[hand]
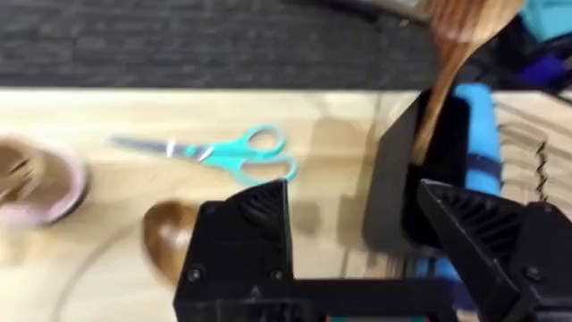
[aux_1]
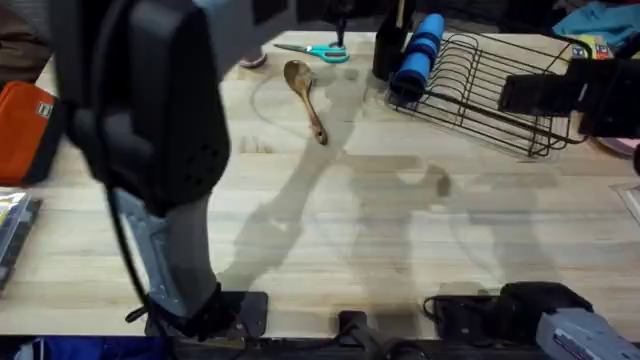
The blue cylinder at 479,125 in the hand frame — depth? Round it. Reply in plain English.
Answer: Somewhere near 14 in.
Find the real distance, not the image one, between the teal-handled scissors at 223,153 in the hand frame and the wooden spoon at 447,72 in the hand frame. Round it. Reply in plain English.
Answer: Roughly 9 in in a straight line.
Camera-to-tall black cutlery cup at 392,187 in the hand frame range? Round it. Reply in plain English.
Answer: The depth is 11 in.
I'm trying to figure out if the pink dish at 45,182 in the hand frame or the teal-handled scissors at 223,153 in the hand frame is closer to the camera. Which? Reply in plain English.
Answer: The pink dish is closest.
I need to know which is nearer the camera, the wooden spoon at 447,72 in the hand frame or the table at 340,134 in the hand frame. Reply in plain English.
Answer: The wooden spoon, I think.
